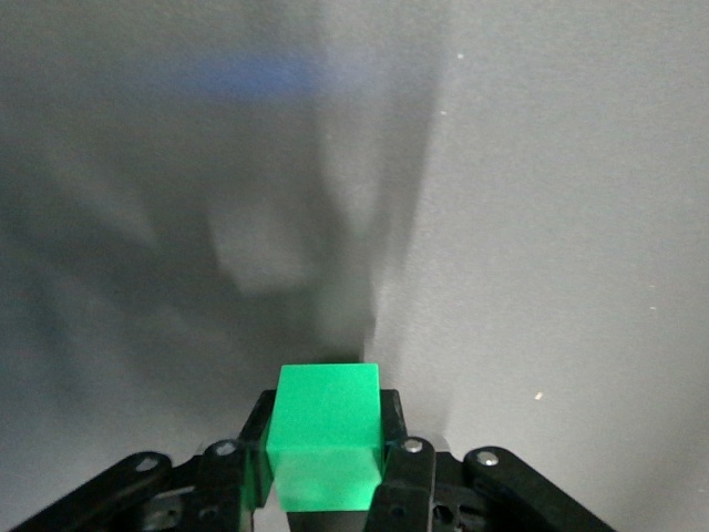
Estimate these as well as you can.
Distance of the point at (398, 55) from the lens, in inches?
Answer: 4.8 in
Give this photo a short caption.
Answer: Gripper with a green cube over a grey surface
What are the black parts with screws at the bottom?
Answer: They are the jaws and linkages of the gripper.
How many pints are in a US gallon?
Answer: 8 pints
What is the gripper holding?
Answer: A green cube
